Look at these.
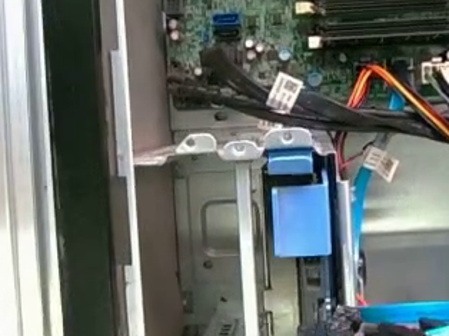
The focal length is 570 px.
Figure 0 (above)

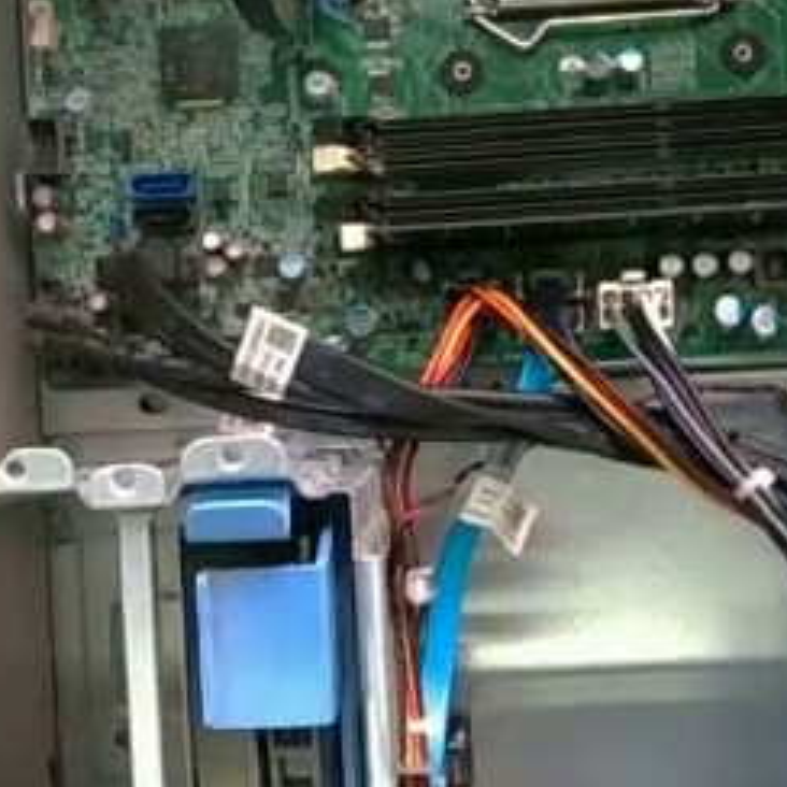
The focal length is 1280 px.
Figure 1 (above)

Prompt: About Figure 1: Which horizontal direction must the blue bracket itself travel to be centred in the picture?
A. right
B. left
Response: A

